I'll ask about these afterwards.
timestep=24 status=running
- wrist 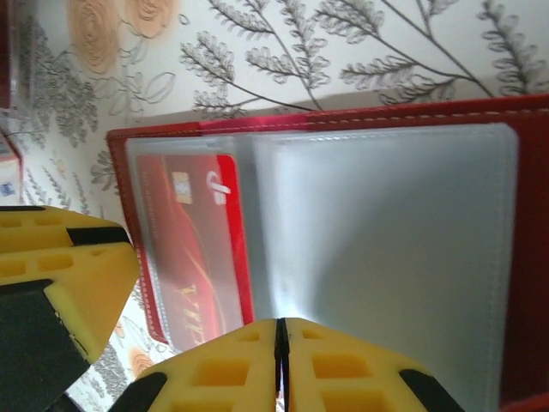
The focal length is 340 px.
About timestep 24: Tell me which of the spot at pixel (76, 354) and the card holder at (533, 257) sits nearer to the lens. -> card holder at (533, 257)
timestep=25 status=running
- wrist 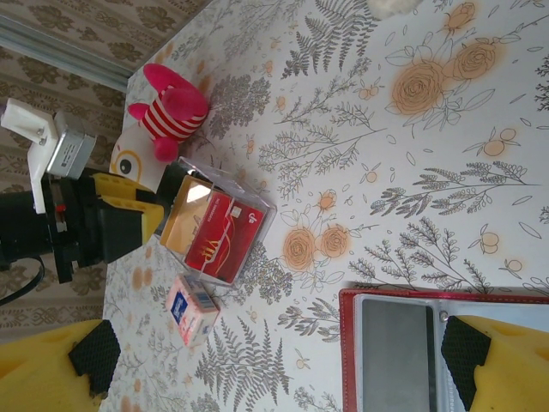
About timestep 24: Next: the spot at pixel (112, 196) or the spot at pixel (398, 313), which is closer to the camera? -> spot at pixel (398, 313)
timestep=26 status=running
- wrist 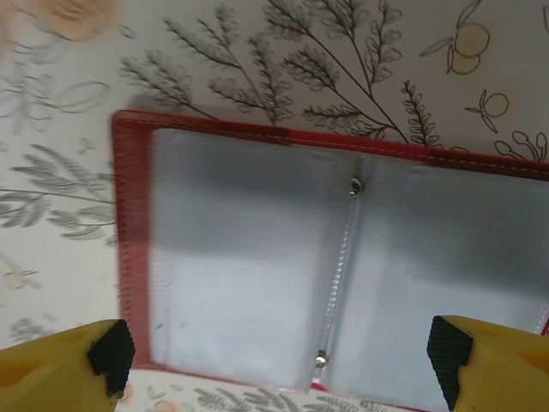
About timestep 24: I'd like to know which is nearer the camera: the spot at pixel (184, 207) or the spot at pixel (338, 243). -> spot at pixel (338, 243)
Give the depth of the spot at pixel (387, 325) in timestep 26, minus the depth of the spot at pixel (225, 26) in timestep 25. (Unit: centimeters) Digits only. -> -36.3
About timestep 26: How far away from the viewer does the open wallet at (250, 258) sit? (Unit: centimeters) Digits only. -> 11.6
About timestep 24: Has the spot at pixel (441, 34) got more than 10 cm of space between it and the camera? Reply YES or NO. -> NO.
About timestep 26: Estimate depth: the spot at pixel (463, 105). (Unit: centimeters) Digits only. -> 10.0
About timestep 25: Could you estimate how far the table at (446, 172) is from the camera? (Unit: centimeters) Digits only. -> 23.8
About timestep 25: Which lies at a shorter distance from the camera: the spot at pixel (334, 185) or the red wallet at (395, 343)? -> red wallet at (395, 343)
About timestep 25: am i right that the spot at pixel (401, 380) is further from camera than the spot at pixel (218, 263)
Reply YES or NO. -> NO.
